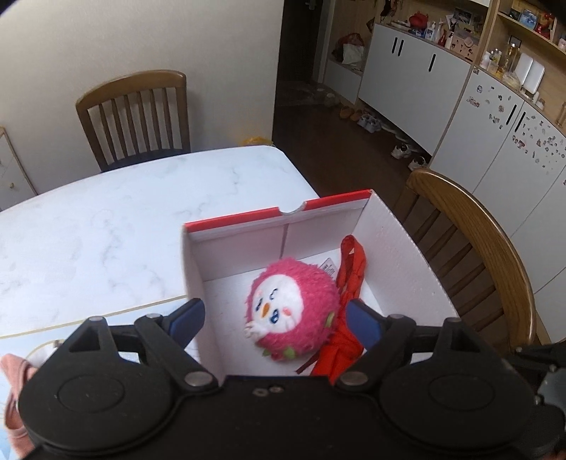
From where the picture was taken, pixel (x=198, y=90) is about 96.2 centimetres away.
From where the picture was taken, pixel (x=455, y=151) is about 142.2 centimetres away.
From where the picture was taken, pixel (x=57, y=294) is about 27.3 centimetres away.
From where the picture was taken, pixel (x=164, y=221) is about 36.7 centimetres away.
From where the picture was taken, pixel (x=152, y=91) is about 81.4 centimetres away.
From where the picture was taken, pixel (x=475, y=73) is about 103.2 centimetres away.
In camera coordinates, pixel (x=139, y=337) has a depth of 8.1 centimetres.
